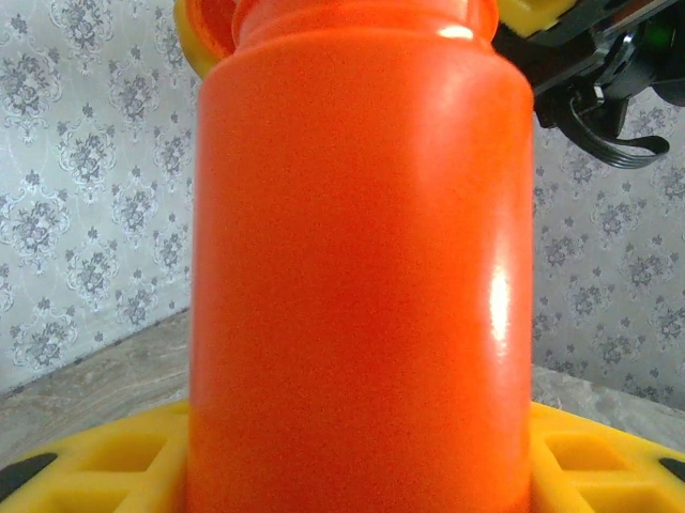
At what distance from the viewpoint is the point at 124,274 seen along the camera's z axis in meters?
0.52

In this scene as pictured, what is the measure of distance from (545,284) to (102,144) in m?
0.63

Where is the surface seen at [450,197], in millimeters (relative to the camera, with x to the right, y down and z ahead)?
(11, -7, 47)

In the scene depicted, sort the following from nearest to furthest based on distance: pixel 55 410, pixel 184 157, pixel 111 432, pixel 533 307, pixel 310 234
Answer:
pixel 310 234 → pixel 111 432 → pixel 55 410 → pixel 184 157 → pixel 533 307

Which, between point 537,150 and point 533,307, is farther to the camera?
point 533,307

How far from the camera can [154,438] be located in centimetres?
6.9

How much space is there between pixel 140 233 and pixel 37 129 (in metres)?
0.17

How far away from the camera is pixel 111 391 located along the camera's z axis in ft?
1.43

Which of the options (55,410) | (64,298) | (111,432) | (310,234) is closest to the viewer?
(310,234)

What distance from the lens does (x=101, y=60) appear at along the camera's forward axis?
1.404ft

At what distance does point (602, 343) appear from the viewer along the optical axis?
642 mm

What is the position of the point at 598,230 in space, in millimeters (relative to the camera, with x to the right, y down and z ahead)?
(369, -39, 611)

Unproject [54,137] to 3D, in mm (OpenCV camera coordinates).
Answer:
(-284, -116, 402)

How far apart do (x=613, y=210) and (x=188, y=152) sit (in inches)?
23.74

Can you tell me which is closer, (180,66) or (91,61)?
(91,61)

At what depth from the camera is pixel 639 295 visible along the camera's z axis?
0.61 metres

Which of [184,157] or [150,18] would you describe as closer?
[150,18]

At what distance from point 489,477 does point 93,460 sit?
57 millimetres

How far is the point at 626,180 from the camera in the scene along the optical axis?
0.58 metres

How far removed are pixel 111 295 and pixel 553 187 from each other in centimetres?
62.2

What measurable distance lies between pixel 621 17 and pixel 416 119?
0.09 metres

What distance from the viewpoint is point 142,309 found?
55.4 centimetres

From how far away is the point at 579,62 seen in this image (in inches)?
4.20
